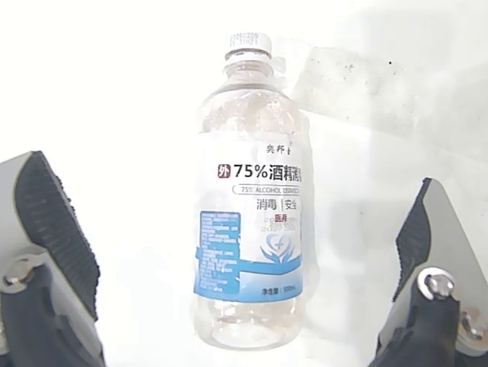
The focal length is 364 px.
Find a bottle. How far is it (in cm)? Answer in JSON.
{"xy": [252, 209], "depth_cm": 18.9}
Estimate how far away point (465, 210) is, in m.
0.222
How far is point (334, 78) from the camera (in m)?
0.244
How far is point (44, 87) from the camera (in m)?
0.299
